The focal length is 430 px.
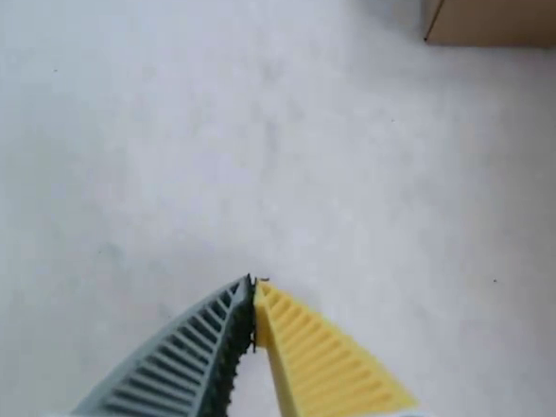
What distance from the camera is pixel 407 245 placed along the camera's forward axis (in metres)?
0.162

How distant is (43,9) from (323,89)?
13.9 cm

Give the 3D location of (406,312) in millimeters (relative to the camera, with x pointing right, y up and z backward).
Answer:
(47, -38, -155)

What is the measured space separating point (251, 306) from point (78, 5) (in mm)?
172

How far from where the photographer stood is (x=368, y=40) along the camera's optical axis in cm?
18.8

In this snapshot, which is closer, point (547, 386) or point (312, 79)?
point (547, 386)

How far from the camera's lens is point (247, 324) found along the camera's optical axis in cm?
11.7

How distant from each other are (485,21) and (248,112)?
0.097 m

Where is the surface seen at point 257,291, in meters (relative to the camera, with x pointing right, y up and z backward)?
(-0.006, -0.023, -0.119)

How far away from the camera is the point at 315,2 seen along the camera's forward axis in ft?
0.639

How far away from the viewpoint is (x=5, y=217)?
17.5 cm

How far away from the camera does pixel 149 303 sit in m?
0.162

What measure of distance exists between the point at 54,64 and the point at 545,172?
0.213 m

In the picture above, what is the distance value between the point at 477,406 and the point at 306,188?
9.8cm

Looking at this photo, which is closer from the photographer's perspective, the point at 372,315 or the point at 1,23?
the point at 372,315

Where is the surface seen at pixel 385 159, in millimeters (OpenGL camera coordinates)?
(43, 20, -172)

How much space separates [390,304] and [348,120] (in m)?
0.076

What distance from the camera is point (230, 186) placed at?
173 mm

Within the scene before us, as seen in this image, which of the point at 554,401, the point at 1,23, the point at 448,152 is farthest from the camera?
the point at 1,23

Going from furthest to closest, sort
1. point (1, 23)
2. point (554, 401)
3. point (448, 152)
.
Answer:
point (1, 23), point (448, 152), point (554, 401)

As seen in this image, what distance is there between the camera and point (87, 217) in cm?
17.3

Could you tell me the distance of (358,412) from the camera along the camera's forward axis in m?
0.080
